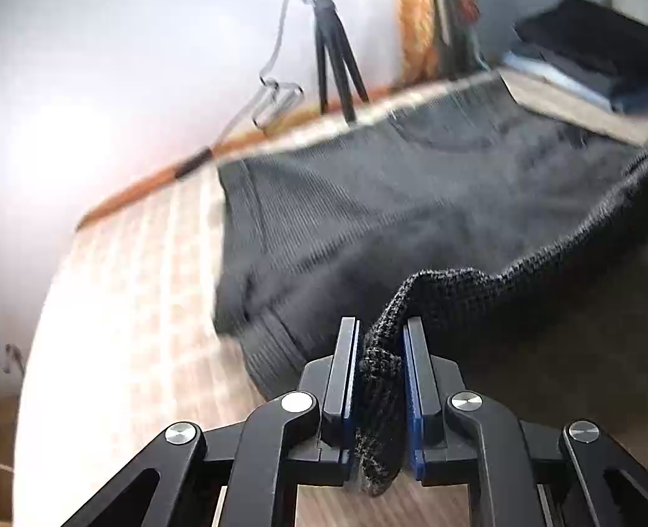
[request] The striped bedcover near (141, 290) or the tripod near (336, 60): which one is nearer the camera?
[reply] The striped bedcover.
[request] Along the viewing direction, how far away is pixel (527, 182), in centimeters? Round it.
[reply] Around 28 cm.
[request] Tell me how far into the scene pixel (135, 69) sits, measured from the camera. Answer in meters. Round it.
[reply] Around 0.46 m.
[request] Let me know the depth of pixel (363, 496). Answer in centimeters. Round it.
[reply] Around 18 cm.
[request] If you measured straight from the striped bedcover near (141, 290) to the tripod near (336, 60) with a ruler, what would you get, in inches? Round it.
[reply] Around 15 in.
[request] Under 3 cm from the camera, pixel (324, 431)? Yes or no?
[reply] No.
